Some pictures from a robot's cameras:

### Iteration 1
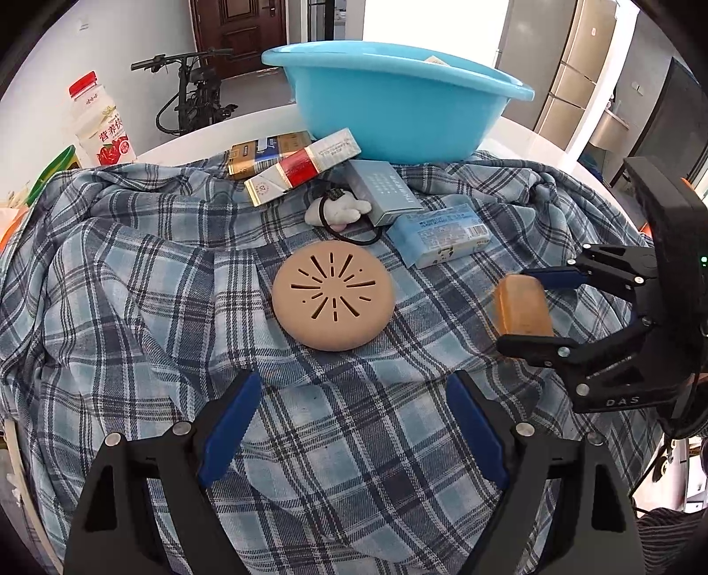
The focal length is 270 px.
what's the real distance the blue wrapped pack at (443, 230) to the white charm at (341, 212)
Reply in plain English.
Around 7.9 centimetres.

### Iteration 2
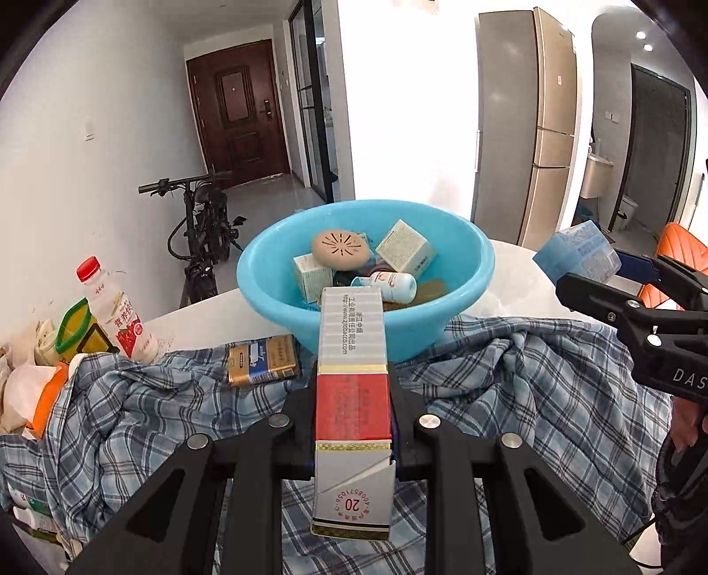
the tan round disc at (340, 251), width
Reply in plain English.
Around 7.8 centimetres across.
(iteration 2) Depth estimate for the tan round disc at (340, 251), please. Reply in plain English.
Maybe 36.1 centimetres.
